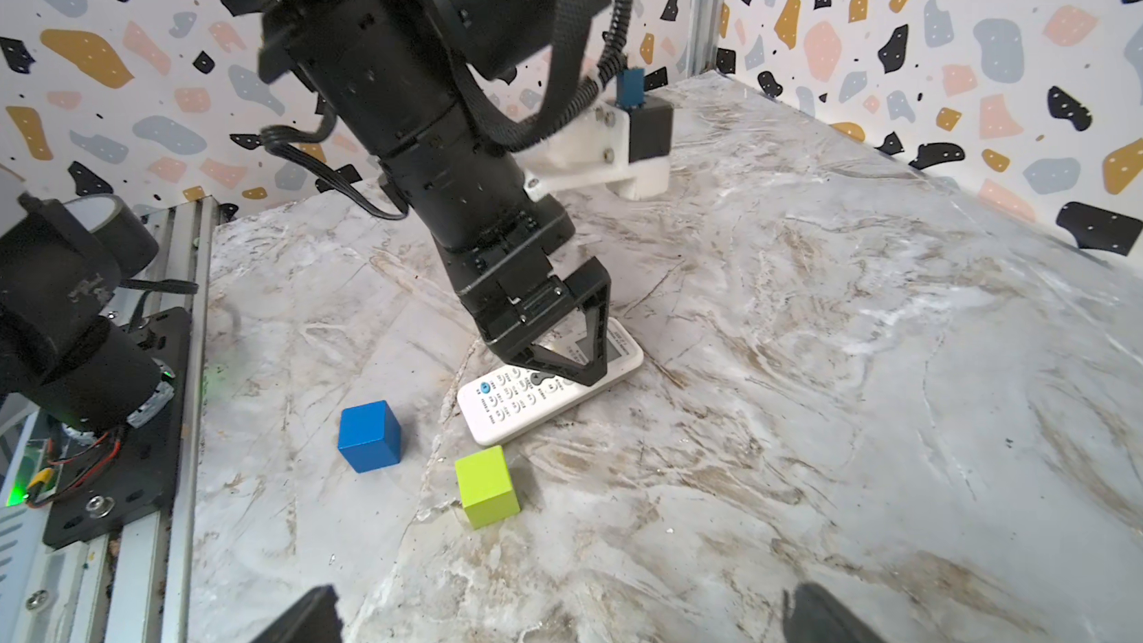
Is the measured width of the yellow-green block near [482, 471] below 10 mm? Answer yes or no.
no
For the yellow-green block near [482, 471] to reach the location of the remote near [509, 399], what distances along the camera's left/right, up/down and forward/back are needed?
right 11 mm, up 35 mm, forward 42 mm
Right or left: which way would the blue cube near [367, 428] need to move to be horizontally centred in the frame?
right
